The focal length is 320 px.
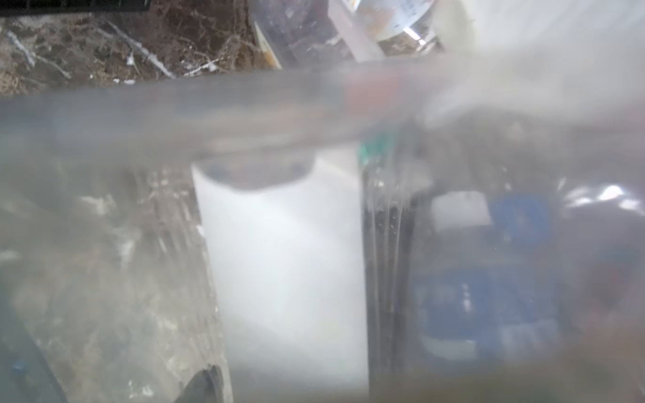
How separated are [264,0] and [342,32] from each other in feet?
0.18

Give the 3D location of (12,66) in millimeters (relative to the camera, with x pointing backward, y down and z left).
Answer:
(-263, -111, 271)

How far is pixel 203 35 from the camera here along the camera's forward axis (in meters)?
0.27

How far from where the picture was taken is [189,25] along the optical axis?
27.3 cm

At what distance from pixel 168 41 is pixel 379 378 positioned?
0.29 metres

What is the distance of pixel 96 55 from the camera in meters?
0.27

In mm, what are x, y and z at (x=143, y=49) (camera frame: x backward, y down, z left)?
(-266, -122, 155)

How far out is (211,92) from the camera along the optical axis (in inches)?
9.94

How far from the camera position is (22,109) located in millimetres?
247

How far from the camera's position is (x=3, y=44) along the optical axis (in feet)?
0.89

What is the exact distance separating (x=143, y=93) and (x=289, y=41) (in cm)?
13.7

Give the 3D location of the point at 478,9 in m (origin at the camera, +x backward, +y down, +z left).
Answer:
(-0.206, -0.111, -0.096)

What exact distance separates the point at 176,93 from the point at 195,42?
0.05 meters

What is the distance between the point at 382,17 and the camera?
214 millimetres

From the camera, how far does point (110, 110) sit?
9.75 inches

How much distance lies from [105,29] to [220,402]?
301 millimetres

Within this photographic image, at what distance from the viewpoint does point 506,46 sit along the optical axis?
0.21m

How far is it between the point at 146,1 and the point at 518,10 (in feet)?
0.69
